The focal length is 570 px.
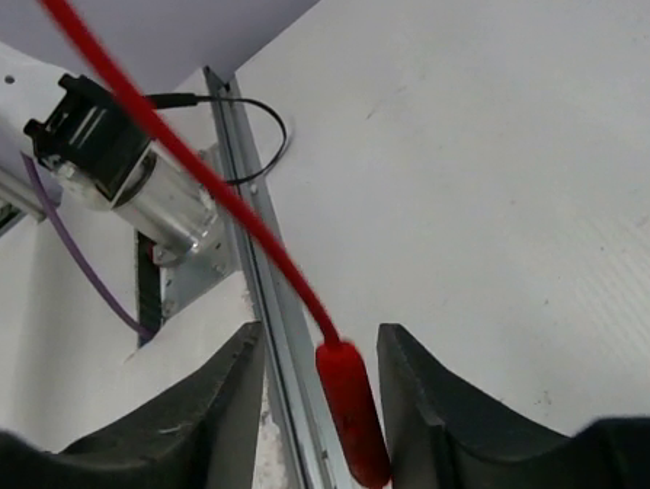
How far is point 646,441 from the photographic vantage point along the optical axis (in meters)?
0.03

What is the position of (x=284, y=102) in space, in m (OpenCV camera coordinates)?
(-0.043, -0.148, 0.599)

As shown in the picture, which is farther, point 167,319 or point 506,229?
point 167,319

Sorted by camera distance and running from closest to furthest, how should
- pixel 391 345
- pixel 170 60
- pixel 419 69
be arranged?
pixel 391 345, pixel 419 69, pixel 170 60

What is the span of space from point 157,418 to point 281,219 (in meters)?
0.41

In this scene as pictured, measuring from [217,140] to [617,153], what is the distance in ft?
1.32

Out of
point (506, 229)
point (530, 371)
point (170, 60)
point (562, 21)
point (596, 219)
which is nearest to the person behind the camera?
point (530, 371)

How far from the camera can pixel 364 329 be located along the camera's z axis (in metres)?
0.37

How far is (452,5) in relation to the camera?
1.690 ft

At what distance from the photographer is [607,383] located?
269 mm

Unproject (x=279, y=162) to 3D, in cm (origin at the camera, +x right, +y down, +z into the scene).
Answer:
(-4.3, -7.8, 54.1)

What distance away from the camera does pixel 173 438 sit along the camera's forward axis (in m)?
0.08

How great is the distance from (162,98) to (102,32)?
285 millimetres

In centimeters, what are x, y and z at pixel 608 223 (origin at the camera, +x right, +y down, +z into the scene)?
(15.6, -1.2, 31.3)

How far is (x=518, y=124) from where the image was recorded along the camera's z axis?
1.286 feet

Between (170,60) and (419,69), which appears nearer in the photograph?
(419,69)

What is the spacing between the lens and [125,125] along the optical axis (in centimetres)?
44.6

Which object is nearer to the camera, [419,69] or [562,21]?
[562,21]

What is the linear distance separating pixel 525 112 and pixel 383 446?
324 millimetres

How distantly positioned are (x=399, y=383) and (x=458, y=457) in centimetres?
4.2

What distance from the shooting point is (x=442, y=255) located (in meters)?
0.37

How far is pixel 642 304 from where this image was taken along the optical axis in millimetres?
279

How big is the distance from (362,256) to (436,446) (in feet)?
1.10
